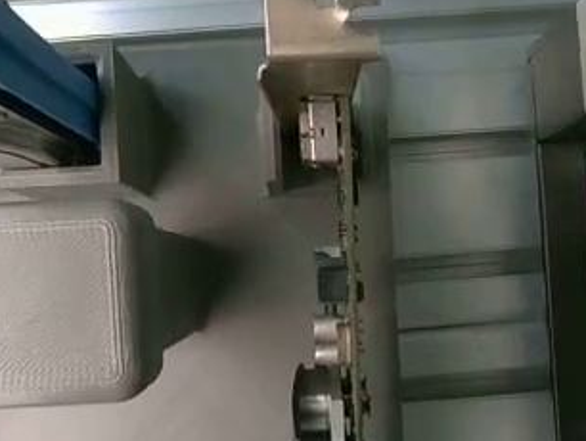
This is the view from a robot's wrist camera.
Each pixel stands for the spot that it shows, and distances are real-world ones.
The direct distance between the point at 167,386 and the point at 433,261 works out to 3.8 inches.
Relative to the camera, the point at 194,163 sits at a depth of 9.8 inches.
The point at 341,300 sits 6.7 inches from the camera.
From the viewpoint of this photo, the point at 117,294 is 4.1 inches away.
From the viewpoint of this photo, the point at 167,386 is 9.6 inches away.
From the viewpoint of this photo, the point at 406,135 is 9.9 inches away.
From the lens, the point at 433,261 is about 9.8 inches away.
